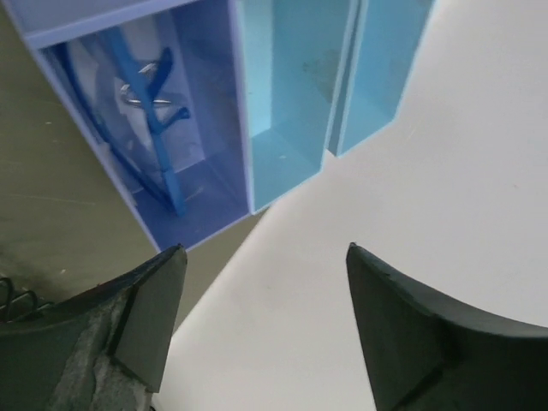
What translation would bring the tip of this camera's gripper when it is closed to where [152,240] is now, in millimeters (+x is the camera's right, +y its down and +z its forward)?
(-72, 0, 59)

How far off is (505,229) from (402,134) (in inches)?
5.75

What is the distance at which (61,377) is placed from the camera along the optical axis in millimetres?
61

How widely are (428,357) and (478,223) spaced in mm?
326

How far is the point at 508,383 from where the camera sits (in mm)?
54

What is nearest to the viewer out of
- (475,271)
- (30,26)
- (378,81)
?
(30,26)

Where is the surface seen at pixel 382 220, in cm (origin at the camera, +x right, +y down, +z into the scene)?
(13.0, 1.4, 40.1)

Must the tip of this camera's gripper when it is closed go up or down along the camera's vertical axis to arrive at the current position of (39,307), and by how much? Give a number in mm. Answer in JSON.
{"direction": "down", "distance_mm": 64}

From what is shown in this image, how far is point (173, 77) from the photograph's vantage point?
21.4cm

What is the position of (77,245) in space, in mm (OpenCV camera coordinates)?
(-160, 30, 271)

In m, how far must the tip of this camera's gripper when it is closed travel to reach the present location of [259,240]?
0.35

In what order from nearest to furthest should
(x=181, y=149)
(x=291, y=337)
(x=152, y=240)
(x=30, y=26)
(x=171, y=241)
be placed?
(x=30, y=26) < (x=152, y=240) < (x=171, y=241) < (x=181, y=149) < (x=291, y=337)

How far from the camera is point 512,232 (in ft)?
1.08

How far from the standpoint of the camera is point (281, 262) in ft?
1.57

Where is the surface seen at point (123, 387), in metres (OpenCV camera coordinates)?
(-0.039, 0.047, 0.087)

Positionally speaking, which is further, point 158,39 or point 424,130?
point 424,130

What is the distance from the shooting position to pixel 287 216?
47.2cm

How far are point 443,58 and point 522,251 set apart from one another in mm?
218

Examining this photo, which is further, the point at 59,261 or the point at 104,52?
the point at 59,261

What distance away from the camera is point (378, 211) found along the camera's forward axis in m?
0.40

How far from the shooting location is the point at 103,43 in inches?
6.92

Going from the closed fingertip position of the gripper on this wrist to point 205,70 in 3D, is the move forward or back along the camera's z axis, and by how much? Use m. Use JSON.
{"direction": "forward", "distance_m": 0.038}

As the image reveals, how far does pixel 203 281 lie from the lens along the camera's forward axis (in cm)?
47.1

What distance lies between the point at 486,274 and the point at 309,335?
0.23 metres

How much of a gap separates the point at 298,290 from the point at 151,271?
14.70 inches

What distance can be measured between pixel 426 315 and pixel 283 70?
0.719 ft

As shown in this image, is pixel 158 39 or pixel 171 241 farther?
pixel 171 241
